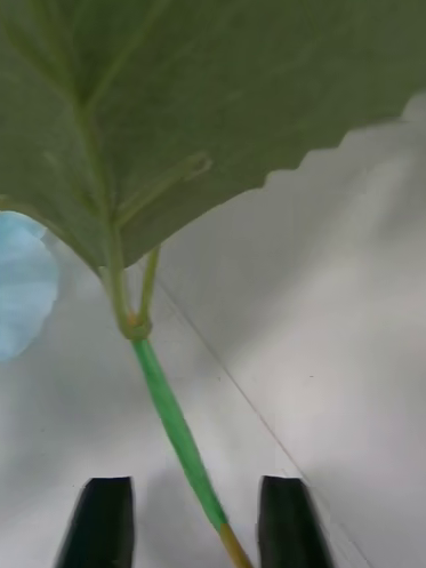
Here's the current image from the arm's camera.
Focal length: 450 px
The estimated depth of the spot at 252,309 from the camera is 13.0cm.
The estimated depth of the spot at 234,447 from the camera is 12.3cm.
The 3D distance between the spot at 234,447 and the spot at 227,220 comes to 6.5cm.
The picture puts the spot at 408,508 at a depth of 12.2cm.
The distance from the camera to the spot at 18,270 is 12.7cm.
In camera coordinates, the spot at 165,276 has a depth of 13.1cm.
